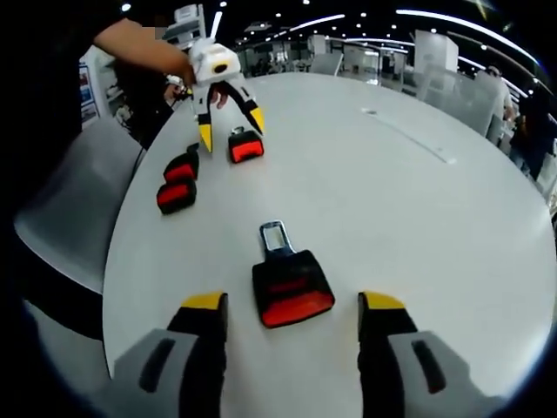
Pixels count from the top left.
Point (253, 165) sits 256 mm from the camera.
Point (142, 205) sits 228 mm from the camera.
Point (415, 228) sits 156 mm from the camera.
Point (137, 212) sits 217 mm from the camera.
